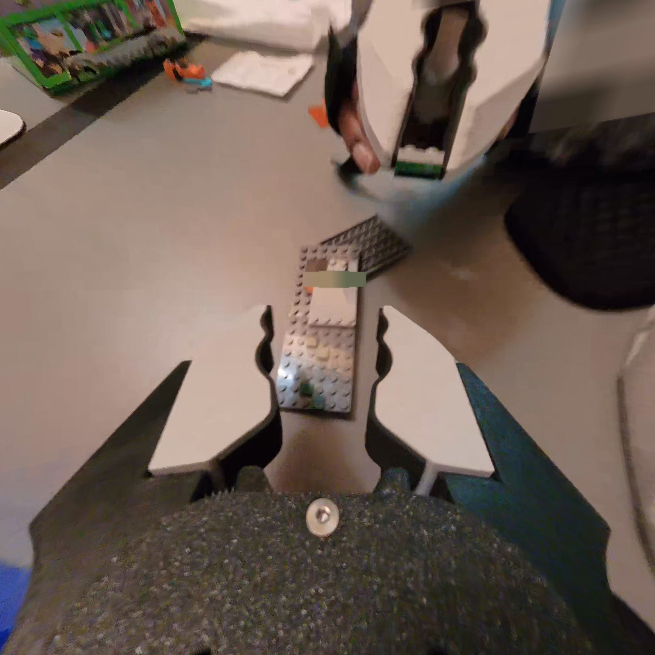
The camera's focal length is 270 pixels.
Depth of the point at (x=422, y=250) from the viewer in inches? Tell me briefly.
9.4 inches.
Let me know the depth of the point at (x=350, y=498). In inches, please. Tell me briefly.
Estimated at 2.1 inches.
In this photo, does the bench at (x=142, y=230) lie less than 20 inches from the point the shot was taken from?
yes
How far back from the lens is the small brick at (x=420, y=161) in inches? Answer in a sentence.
That's 3.8 inches.
